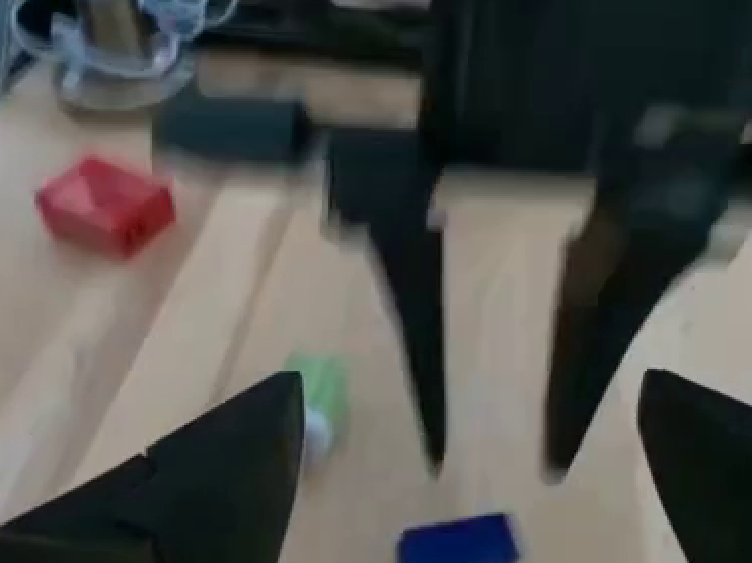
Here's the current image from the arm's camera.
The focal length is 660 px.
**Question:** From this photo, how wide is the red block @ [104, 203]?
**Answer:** Approx. 6.5 centimetres

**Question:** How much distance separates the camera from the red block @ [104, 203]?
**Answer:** Approx. 34.7 centimetres

